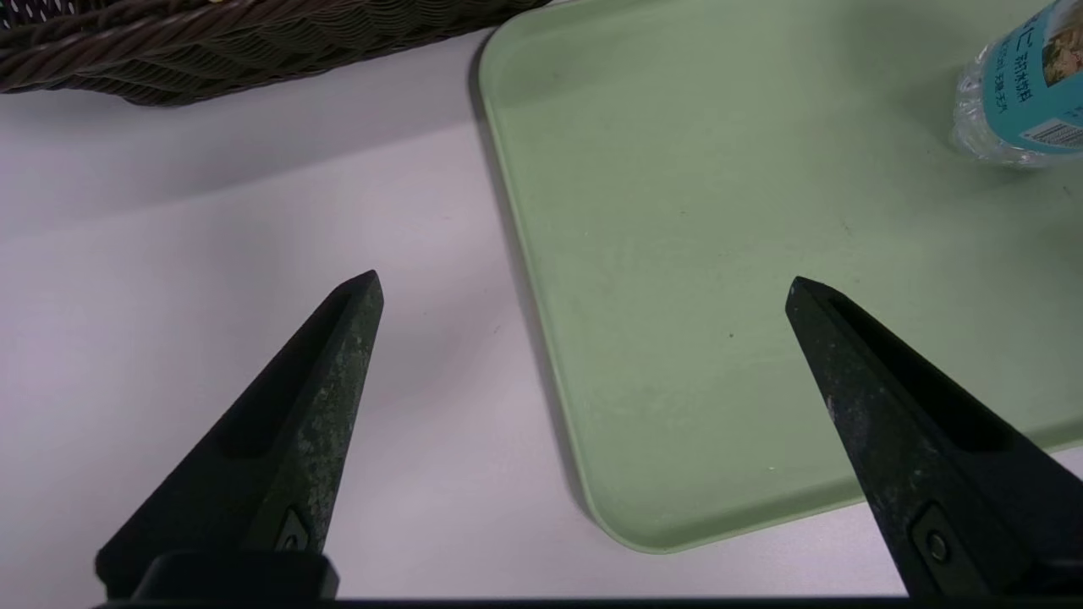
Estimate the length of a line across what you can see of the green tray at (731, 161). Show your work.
True span ≈ 25.5 cm
Edge pixels: (536, 298), (1032, 172)
Span in pixels = √((1032 − 536)² + (298 − 172)²) = 512 px
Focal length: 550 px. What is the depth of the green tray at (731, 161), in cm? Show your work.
Distance = focal length × true span ÷ span in pixels = 550 × 25.5 ÷ 512 = 27.4 cm
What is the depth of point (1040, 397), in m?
0.258
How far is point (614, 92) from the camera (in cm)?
27.8
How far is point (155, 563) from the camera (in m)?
0.059
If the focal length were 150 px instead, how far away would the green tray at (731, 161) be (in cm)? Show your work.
Distance = focal length × true span ÷ span in pixels = 150 × 25.5 ÷ 512 = 7.5 cm
